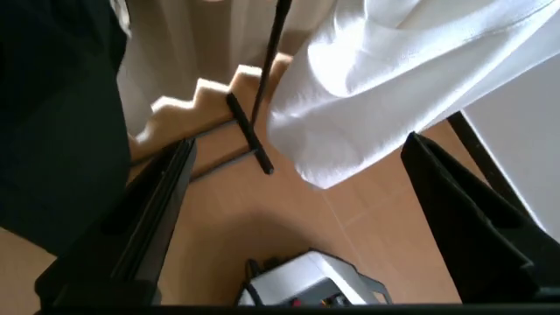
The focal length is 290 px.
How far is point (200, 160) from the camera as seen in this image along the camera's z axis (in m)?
1.176

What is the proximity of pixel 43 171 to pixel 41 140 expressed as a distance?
3.5 cm

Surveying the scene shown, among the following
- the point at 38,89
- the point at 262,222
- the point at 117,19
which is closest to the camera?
the point at 38,89

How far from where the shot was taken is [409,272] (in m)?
1.149

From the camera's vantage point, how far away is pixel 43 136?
0.934 feet

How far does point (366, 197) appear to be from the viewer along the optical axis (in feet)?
3.992

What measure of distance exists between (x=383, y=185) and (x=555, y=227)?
2.239ft

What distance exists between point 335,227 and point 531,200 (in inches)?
32.42

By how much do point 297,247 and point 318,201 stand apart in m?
0.203

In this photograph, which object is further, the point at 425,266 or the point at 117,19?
the point at 425,266

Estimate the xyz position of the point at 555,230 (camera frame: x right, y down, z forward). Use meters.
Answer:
(1.122, 0.294, 1.136)

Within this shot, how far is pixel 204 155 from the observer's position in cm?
118.3

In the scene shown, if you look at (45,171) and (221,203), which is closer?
(45,171)

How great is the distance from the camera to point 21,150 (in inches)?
10.53

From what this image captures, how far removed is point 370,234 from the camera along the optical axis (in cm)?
117.3

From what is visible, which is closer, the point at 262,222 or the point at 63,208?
the point at 63,208

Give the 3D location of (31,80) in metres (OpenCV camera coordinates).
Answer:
(-0.219, -0.069, 0.252)

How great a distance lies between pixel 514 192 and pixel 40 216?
1.562 meters

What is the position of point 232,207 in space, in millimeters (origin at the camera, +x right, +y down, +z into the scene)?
(-182, 203, 1155)

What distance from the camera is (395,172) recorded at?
49.98 inches

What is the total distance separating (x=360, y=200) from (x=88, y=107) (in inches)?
42.45

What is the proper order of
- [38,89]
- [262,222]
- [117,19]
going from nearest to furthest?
[38,89]
[117,19]
[262,222]

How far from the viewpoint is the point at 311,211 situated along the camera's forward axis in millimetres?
1169
